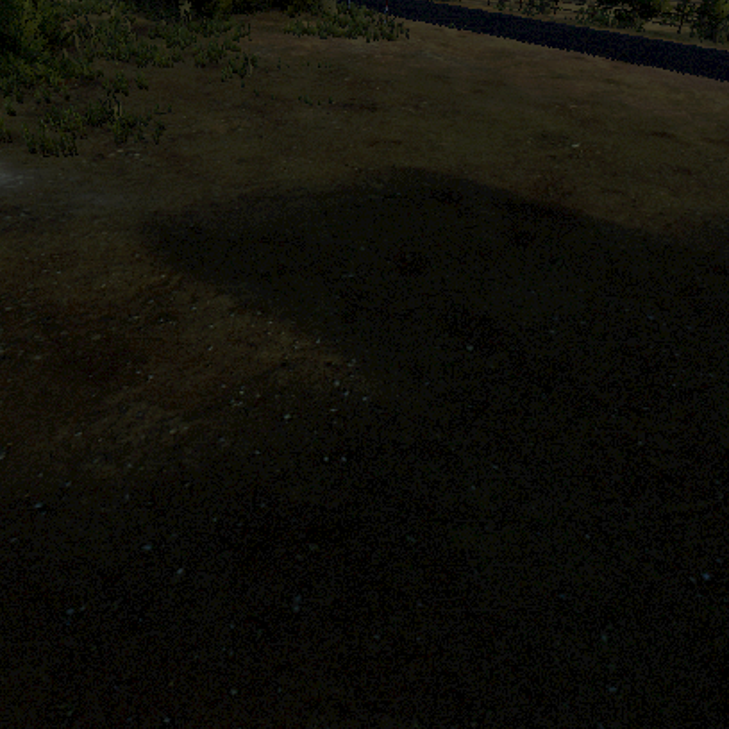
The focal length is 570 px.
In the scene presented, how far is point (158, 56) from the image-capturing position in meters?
17.2

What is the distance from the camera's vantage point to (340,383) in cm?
512

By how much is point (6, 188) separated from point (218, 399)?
21.1ft

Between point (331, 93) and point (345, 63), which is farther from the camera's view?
point (345, 63)

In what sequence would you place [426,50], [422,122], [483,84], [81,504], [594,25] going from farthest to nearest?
[594,25] > [426,50] > [483,84] > [422,122] > [81,504]

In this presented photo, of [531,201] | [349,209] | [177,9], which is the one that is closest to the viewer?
[349,209]

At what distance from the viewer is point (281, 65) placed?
18362mm

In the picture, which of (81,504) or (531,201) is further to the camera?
(531,201)

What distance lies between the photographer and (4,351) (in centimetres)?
544

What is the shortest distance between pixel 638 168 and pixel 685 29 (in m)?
28.4

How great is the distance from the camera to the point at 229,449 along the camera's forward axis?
4.40 m

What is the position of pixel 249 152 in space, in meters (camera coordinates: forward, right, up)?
(11.13, -2.13, 3.87)

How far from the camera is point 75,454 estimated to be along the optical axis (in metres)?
4.37

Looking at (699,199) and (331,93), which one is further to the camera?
(331,93)

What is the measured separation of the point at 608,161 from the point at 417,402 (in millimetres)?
9009

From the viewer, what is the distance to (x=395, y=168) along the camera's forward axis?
10732mm

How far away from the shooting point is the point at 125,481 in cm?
413

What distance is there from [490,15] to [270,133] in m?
26.0

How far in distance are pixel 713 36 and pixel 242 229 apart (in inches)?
1192

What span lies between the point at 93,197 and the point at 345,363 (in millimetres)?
5554

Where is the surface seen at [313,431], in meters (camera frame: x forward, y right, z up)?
(4.59, -0.41, -0.56)

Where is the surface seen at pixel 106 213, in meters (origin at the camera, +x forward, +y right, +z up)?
(8.15, -3.51, 2.01)

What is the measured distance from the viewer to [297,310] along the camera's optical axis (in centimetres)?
616
